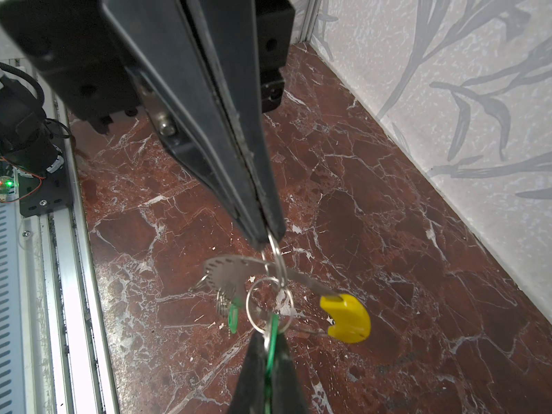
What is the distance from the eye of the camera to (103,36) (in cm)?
7.2

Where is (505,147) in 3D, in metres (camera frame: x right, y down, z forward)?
(0.450, -0.109, 0.484)

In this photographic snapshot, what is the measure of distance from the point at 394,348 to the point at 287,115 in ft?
1.678

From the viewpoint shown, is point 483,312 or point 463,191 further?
point 463,191

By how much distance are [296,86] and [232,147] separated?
0.675 metres

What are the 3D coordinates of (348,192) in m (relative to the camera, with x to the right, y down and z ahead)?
(0.157, -0.030, 0.522)

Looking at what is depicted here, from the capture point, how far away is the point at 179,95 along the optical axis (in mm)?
66

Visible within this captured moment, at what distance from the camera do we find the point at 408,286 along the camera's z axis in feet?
1.460

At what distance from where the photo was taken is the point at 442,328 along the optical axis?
1.380ft

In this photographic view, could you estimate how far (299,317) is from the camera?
37.9 centimetres

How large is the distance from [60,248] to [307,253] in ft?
1.342

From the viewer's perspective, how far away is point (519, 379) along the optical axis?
1.334ft

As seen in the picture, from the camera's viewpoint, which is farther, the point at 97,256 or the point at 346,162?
the point at 346,162

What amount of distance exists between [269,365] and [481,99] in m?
0.637

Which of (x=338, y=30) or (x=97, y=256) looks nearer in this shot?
(x=97, y=256)

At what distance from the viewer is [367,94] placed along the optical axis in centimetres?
69.4

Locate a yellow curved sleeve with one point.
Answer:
(346, 319)

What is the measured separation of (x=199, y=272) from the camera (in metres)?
0.379
